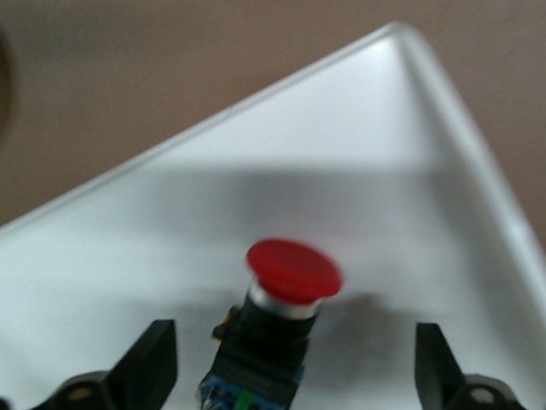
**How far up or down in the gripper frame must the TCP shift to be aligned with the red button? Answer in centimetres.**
Up: 1.5 cm.

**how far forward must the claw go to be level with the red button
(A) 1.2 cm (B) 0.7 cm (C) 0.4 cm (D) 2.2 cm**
D

